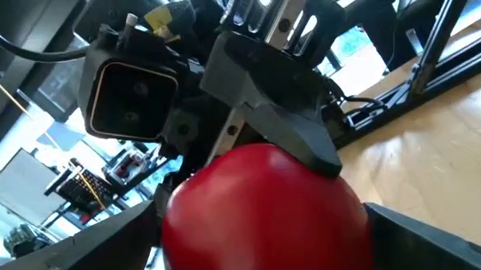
How far is the tomato from where the fingertips are (centimetres)? Roughly is fine. Just the number.
3
